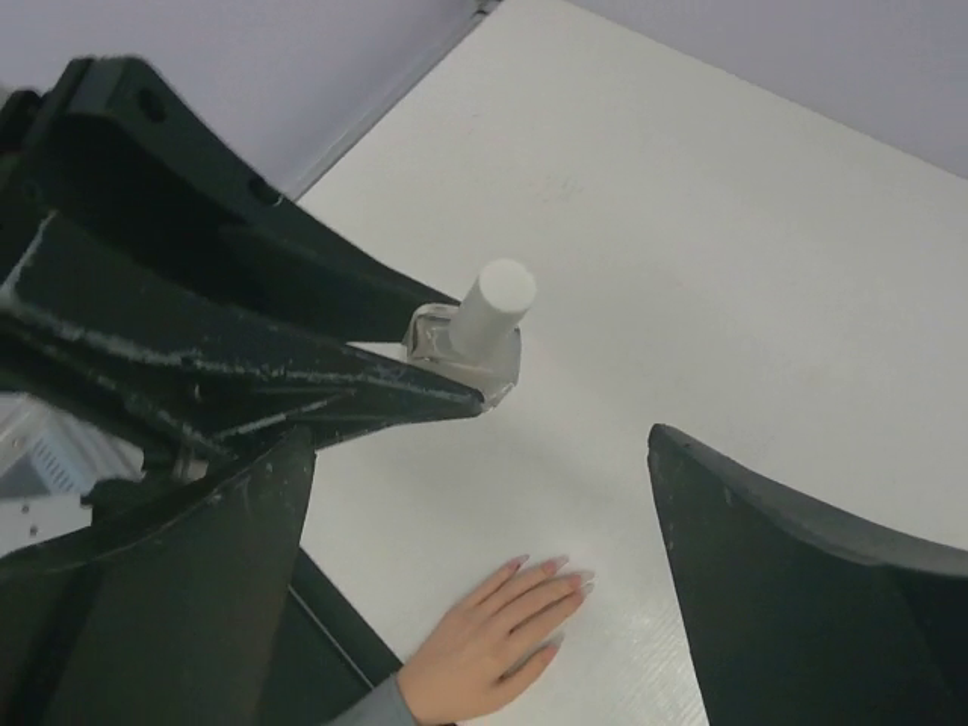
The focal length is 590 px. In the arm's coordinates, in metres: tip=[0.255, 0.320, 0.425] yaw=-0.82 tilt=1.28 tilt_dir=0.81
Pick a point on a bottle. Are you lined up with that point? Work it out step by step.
Bottle: at (469, 341)
Where the gripper would land if lowered straight down: (578, 563)
Offset right in the picture ≈ -0.005 m
Offset up in the picture ≈ 0.030 m
Picture right, in the arm's axes = (cos(yaw), sin(yaw)) = (cos(-0.82), sin(-0.82)) = (0.682, -0.731)
Picture up, in the arm's axes = (-sin(yaw), cos(yaw)) = (0.731, 0.682)
Move = offset right × picture right + offset up × picture up = -0.005 × (0.682, -0.731) + 0.030 × (0.731, 0.682) = (0.019, 0.024) m
Target = tip + move = (0.255, 0.320) + (0.019, 0.024) = (0.274, 0.344) m
Distance to move = √(0.019² + 0.024²) = 0.031 m
Lined up (within 0.02 m)? 0.031 ≥ 0.02, so no
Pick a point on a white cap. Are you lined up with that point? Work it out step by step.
White cap: at (502, 294)
Where the gripper would land if lowered straight down: (578, 563)
Offset right in the picture ≈ 0.008 m, ignoring height (the point only appears left of the landing spot because of the viewpoint)
Offset up in the picture ≈ 0.034 m
Picture right, in the arm's axes = (cos(yaw), sin(yaw)) = (cos(-0.82), sin(-0.82)) = (0.682, -0.731)
Picture up, in the arm's axes = (-sin(yaw), cos(yaw)) = (0.731, 0.682)
Move = offset right × picture right + offset up × picture up = 0.008 × (0.682, -0.731) + 0.034 × (0.731, 0.682) = (0.030, 0.017) m
Target = tip + move = (0.255, 0.320) + (0.030, 0.017) = (0.285, 0.337) m
Distance to move = √(0.030² + 0.017²) = 0.034 m
Lined up (within 0.02 m)? 0.034 ≥ 0.02, so no
